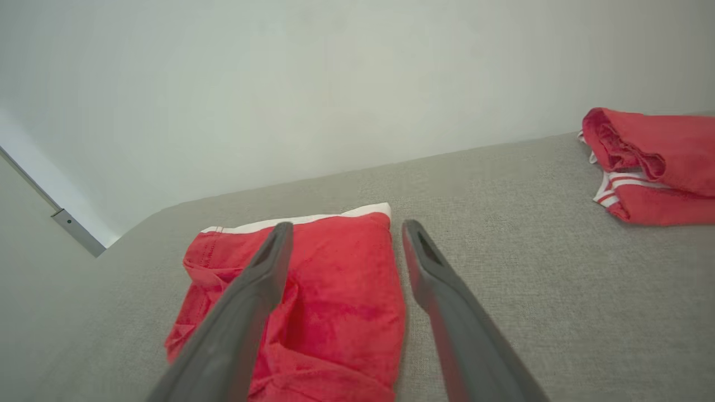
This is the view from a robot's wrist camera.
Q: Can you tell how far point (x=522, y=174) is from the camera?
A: 30.3 centimetres
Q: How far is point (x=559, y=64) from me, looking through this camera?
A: 43.6 centimetres
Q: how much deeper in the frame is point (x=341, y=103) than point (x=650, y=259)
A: 36.9 centimetres
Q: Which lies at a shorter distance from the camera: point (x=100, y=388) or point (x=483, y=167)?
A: point (x=100, y=388)
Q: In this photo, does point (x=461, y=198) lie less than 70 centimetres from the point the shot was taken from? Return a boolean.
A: true
